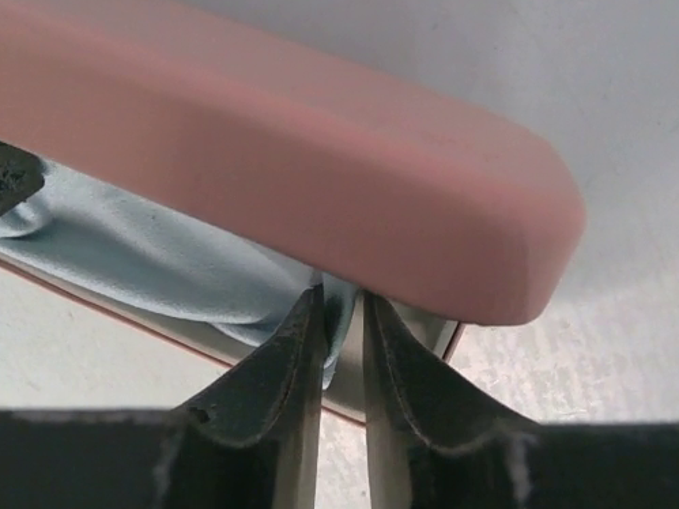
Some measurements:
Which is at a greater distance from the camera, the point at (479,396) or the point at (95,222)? Measured from the camera, the farther of the point at (479,396) and the point at (95,222) is the point at (95,222).
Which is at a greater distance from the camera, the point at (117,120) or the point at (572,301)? Measured from the camera, the farther of the point at (117,120) and the point at (572,301) is the point at (572,301).
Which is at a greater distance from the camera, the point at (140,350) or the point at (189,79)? Measured from the camera, the farther of the point at (140,350) and the point at (189,79) is the point at (140,350).
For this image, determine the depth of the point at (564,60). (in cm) In camera coordinates, the point at (564,60) has a depth of 12.5 cm.
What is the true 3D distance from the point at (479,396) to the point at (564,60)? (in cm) From the point at (479,396) to the point at (564,60) it is 8.1 cm.
